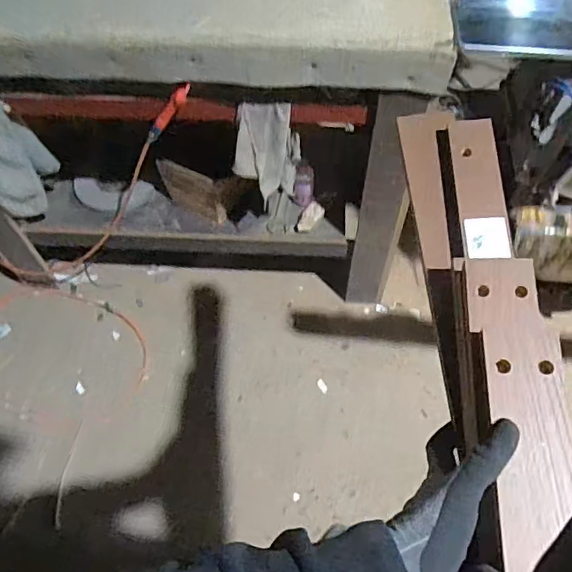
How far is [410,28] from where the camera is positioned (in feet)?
2.981

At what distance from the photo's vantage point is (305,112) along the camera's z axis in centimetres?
107.9

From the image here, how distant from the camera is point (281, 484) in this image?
1430 millimetres

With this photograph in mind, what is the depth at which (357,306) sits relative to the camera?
1669mm

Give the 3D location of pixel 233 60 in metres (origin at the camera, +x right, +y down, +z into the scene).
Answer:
(-0.098, -0.420, 0.942)

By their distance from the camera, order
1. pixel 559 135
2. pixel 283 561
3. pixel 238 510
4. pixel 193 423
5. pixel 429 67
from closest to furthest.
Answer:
pixel 283 561 → pixel 429 67 → pixel 559 135 → pixel 238 510 → pixel 193 423

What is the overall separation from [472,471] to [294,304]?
1319mm

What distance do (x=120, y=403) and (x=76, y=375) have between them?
179 mm

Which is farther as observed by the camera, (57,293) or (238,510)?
(57,293)

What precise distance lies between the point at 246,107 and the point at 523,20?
1.833ft

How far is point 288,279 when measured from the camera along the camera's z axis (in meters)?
1.704

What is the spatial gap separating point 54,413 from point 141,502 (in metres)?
0.389

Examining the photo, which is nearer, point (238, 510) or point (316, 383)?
point (238, 510)

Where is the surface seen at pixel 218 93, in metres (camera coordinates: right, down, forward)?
(-0.138, -0.396, 1.038)

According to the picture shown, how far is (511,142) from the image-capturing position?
1.253 meters

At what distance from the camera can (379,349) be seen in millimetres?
1613

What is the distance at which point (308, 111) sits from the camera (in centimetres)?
107.6

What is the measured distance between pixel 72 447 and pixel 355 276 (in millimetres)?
990

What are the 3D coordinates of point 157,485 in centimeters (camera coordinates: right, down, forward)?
(-36.0, 56.2, 143.4)

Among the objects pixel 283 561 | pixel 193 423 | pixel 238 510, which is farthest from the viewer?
pixel 193 423

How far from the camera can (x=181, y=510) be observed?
1.402 meters

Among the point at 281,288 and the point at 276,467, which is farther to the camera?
the point at 281,288

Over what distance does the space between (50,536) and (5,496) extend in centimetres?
17.2
